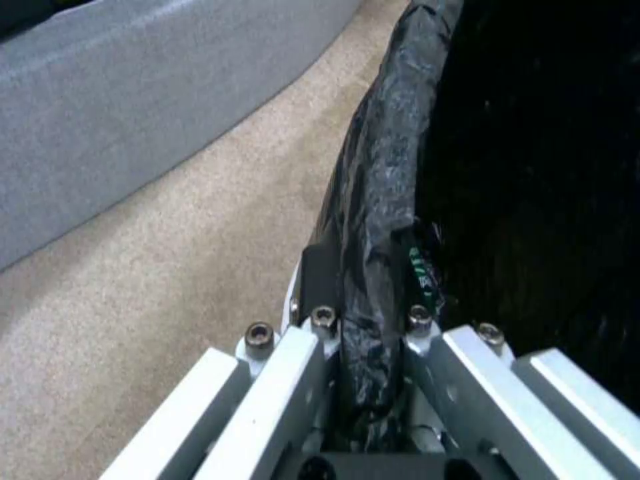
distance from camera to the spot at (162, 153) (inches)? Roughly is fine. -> around 18 in
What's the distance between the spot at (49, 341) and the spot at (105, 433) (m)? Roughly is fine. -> around 0.11 m
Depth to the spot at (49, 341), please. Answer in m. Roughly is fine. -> around 0.37 m
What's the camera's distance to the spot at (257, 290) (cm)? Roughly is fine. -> around 43 cm
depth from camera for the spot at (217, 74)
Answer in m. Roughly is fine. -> around 0.47 m
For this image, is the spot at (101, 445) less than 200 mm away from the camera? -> no
